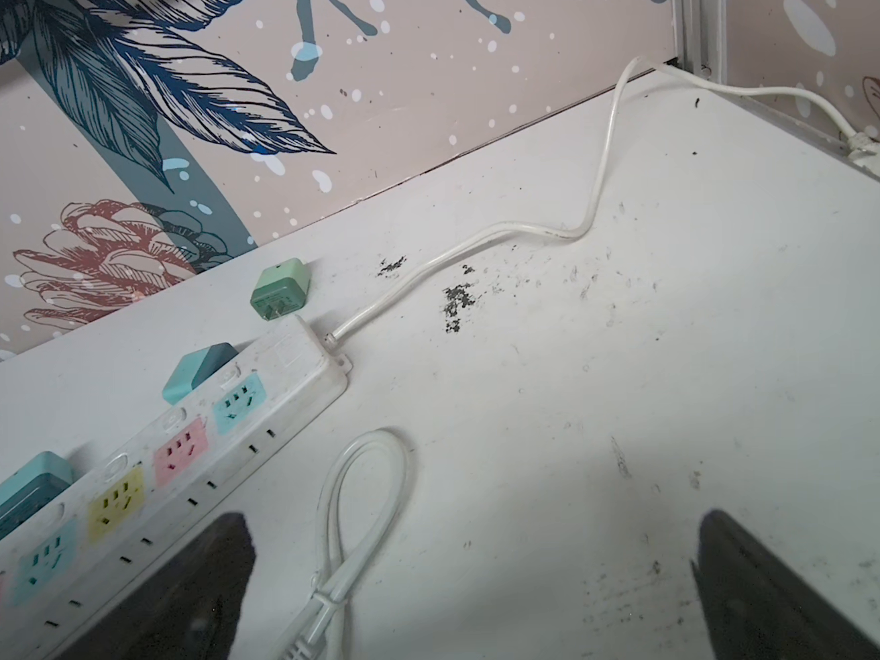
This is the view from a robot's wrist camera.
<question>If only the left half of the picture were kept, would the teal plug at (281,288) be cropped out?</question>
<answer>No</answer>
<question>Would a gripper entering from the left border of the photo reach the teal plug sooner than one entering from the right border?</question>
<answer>Yes</answer>
